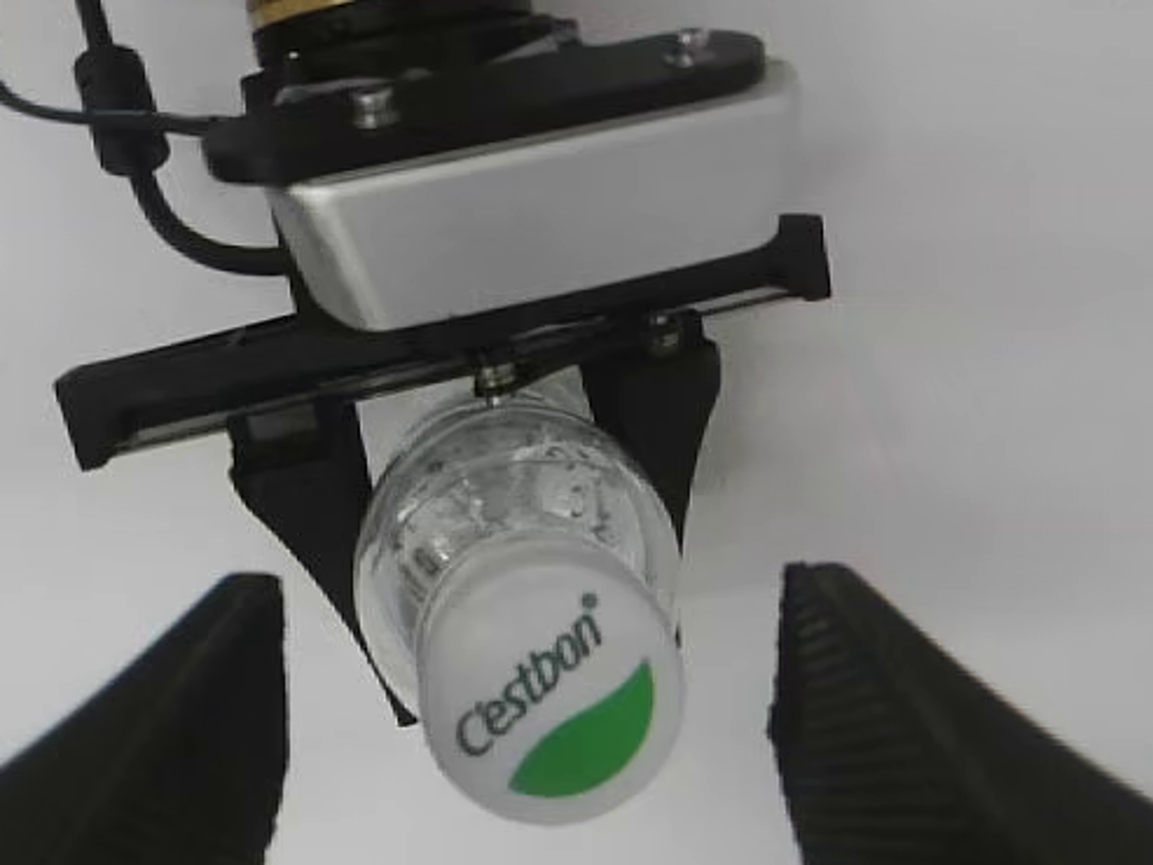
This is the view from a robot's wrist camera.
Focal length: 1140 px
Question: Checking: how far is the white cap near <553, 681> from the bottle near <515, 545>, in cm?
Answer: 1.7 centimetres

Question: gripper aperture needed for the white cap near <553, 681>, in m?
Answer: 0.031 metres

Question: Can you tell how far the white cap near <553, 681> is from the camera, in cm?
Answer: 13.4 centimetres

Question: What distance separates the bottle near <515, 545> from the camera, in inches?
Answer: 5.5 inches

